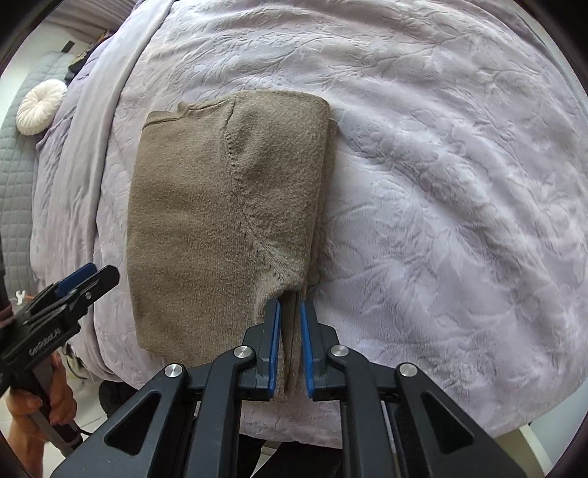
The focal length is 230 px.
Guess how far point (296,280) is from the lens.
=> About 13.5cm from the camera.
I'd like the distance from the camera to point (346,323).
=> Around 15.5cm.
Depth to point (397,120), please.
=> 15.4cm or so.
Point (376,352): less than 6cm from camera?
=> no
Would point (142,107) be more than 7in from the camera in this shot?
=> yes
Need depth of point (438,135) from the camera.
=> I'd estimate 13.5cm.
